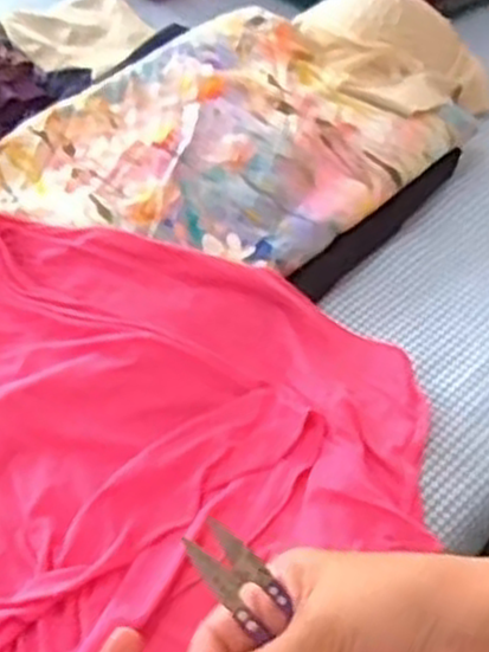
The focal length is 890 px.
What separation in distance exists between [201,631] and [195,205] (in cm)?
31.3

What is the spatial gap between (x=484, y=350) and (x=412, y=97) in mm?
193

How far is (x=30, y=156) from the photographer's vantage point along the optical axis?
606mm

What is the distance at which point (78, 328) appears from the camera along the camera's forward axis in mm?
516

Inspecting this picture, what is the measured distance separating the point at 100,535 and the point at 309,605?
16.7cm

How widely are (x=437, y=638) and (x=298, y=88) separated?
433mm

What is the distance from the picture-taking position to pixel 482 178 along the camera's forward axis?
657 mm

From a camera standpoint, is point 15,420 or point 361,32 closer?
point 15,420

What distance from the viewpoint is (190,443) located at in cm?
48.4

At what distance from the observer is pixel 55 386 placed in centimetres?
49.8

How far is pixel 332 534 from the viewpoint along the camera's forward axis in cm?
44.6

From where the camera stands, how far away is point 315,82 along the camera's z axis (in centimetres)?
64.1

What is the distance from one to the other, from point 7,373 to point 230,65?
0.28 metres

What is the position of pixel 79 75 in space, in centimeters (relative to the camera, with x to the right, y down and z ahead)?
(-13.0, -19.6, 72.0)

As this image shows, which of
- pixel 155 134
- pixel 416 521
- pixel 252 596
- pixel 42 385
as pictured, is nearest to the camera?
pixel 252 596

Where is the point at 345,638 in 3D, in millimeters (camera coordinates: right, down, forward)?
(35, 110, 304)

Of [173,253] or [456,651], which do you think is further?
[173,253]

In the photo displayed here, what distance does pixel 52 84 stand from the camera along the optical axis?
2.360ft

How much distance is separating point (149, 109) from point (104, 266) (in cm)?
15.0

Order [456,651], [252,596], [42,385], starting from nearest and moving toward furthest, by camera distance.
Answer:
[456,651] → [252,596] → [42,385]

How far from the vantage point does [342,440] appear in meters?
0.47

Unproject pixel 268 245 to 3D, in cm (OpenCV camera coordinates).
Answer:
(1.5, -5.0, 57.2)

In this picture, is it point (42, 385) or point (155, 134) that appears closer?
point (42, 385)
